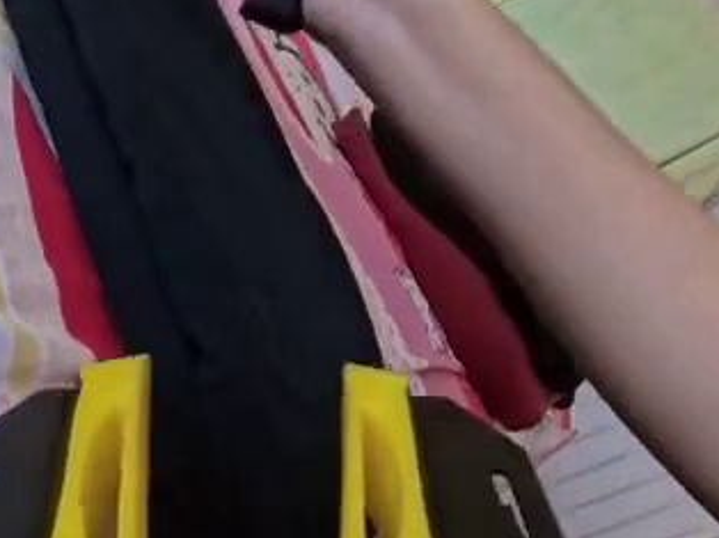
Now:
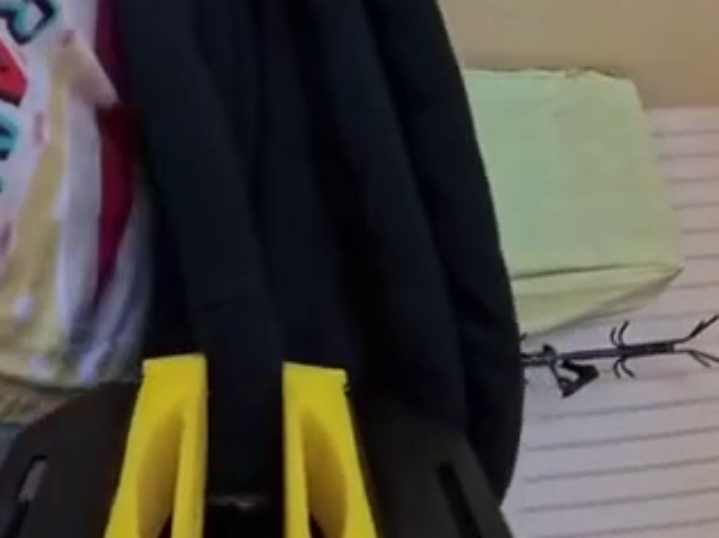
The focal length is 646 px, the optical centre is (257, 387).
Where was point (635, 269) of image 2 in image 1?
out of view
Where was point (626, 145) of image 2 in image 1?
[680, 7]
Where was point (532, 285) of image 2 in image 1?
[658, 177]
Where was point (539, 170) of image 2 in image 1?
[606, 67]
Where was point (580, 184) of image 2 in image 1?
[651, 65]
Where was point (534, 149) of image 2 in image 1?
[593, 48]
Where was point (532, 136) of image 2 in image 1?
[585, 35]
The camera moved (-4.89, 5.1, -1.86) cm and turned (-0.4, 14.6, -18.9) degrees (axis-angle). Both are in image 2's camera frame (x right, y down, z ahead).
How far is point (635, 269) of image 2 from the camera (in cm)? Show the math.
Match in image 1: out of view, so can't triangulate
Depth ≈ 214.1 cm
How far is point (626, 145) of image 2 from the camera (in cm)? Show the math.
Match in image 1: (680, 7)
Lens distortion: too large to triangulate
Depth ≈ 216.5 cm
